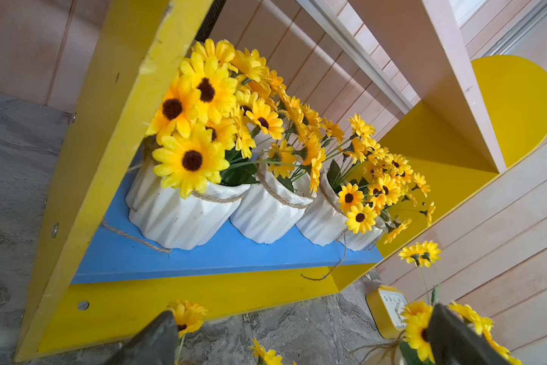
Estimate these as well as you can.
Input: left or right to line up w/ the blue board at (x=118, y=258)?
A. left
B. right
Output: A
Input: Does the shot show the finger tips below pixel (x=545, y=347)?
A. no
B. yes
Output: A
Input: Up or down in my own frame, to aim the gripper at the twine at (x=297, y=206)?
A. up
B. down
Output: B
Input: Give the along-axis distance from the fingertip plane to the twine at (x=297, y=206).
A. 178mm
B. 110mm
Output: A
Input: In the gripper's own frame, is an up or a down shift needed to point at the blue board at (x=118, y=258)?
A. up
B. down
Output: B
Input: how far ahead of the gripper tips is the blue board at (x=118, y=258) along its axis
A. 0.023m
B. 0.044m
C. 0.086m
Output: C
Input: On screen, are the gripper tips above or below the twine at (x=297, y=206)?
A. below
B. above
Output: A
